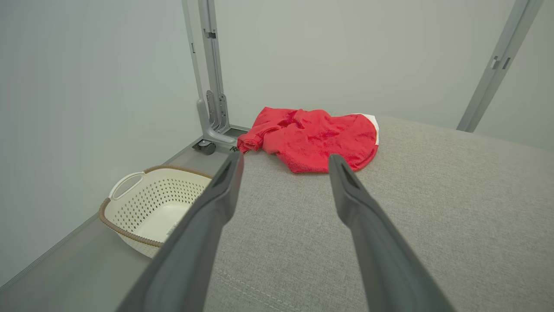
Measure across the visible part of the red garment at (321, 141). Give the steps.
Actual size: about 24.7 cm
Endpoints: (238, 137), (375, 144)
Size in the image = sqrt((375 - 238)^2 + (144 - 137)^2) = 137 px
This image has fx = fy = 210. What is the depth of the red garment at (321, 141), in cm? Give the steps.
Distance = focal length * actual size / size in the image = 210 * 24.7 / 137 = 37.9 cm
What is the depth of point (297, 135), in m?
0.343
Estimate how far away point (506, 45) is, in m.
0.561
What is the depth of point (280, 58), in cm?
80.1
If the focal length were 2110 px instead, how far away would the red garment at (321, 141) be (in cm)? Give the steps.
Distance = focal length * actual size / size in the image = 2110 * 24.7 / 137 = 380.4 cm
